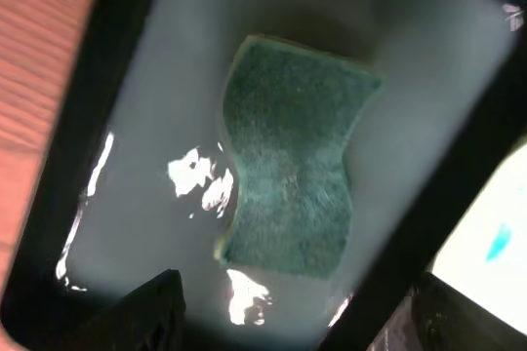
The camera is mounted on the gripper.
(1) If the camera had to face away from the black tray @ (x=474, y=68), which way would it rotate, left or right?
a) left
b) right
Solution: a) left
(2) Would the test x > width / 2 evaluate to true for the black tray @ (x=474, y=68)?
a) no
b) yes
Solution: b) yes
